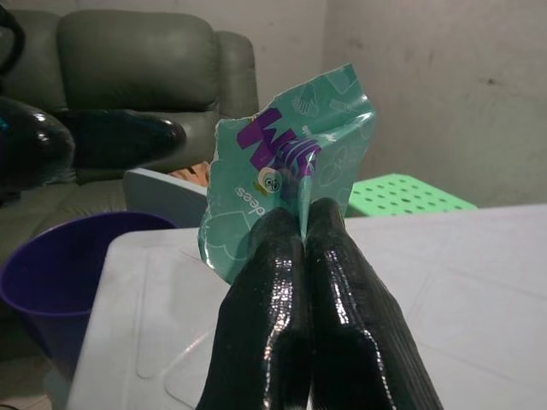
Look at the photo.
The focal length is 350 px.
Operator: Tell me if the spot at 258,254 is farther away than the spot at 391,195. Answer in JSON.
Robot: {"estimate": false}
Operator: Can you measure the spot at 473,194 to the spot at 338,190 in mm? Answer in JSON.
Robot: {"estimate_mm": 886}
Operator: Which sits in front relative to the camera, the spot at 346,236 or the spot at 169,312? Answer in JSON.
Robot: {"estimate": "spot at 346,236"}
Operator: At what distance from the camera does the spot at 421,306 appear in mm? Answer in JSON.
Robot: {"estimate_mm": 276}
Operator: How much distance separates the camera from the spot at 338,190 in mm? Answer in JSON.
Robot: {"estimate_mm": 129}
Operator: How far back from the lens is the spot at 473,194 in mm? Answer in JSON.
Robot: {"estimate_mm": 873}
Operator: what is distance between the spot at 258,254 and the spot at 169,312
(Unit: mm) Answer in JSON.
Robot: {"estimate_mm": 207}
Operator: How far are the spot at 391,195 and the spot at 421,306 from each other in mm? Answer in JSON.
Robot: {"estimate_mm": 547}
